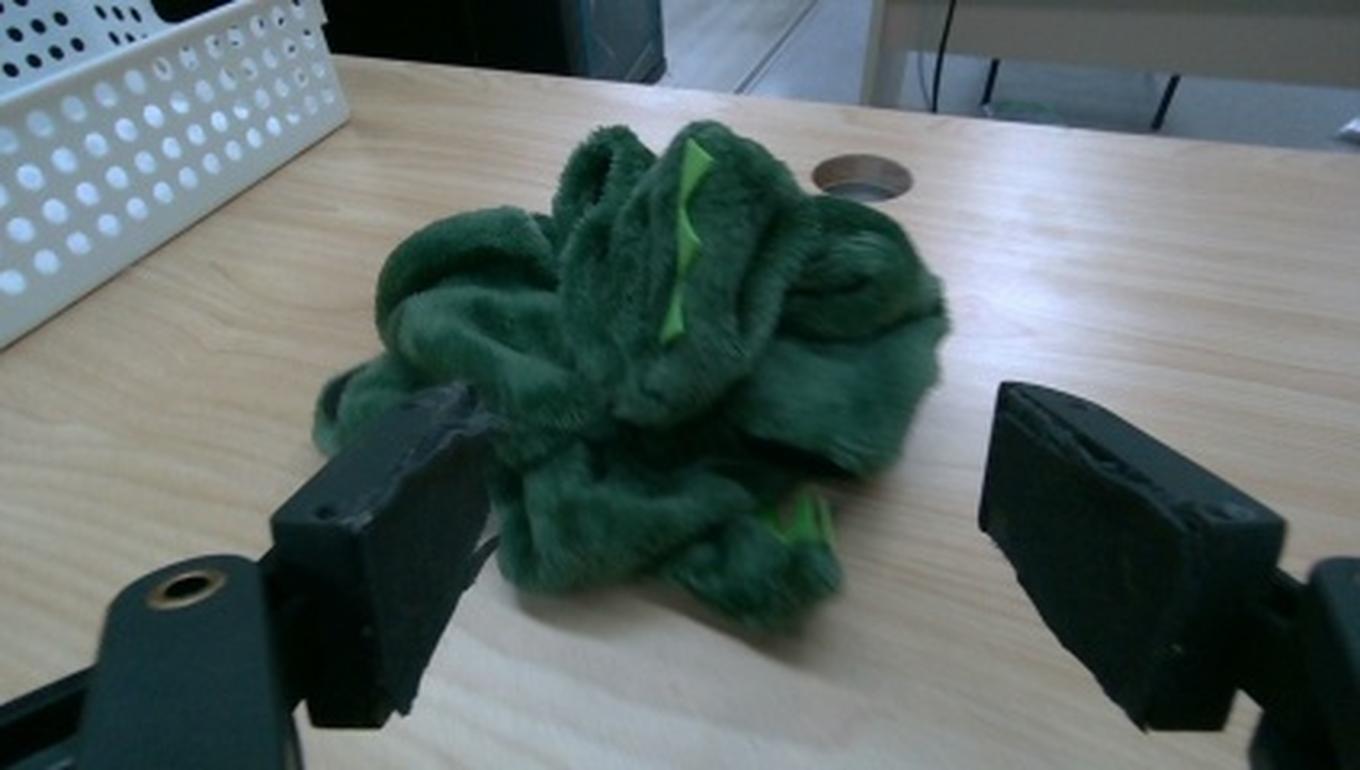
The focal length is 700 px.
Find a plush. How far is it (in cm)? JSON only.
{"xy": [688, 325], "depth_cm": 17.2}
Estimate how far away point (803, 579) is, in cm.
16.9
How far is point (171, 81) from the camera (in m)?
0.325
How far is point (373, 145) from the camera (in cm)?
40.5
